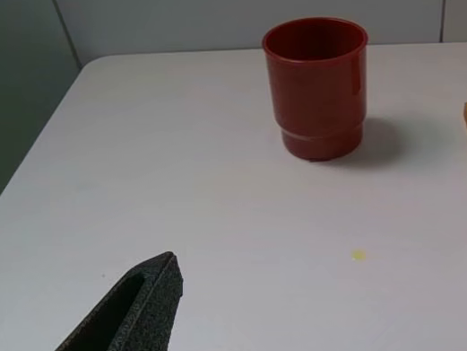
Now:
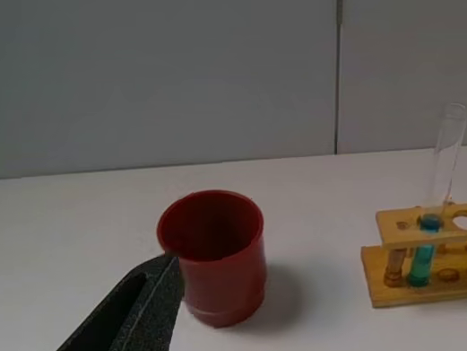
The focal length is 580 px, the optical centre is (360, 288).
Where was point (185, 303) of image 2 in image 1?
[282, 139]
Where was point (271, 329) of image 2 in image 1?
[367, 165]
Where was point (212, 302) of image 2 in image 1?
[309, 119]
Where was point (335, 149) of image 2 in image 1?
[440, 42]
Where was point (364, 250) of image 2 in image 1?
out of view
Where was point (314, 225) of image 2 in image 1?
[416, 89]
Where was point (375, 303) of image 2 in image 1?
out of view
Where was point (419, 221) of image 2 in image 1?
out of view
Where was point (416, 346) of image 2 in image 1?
out of view
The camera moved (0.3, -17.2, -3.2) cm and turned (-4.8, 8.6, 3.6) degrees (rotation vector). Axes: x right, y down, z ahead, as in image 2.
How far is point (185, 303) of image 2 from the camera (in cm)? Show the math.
In image 1: (282, 139)
Lens distortion: small
Corrected for the turn = (282, 139) rotated by (4.8, -8.6, -3.6) degrees = (176, 88)
Disparity in y = 88 - 303 = -215 px
Pixels from centre = 88 - 288 = -200 px
Depth = (focal length · move down - pixels from centre · move ahead) / disparity = (580 · (-17.2) - (-200) · (-3.2)) / (-215) = (-9976 - 640) / (-215) = -10616 / (-215) = 49.4 cm
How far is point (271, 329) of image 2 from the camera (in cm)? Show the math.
In image 1: (367, 165)
Lens distortion: small
Corrected for the turn = (367, 165) rotated by (4.8, -8.6, -3.6) degrees = (269, 114)
Disparity in y = 114 - 329 = -215 px
Pixels from centre = 114 - 288 = -174 px
Depth = (focal length · move down - pixels from centre · move ahead) / disparity = (580 · (-17.2) - (-174) · (-3.2)) / (-215) = (-9976 - 556.8) / (-215) = -10532.8 / (-215) = 49.0 cm
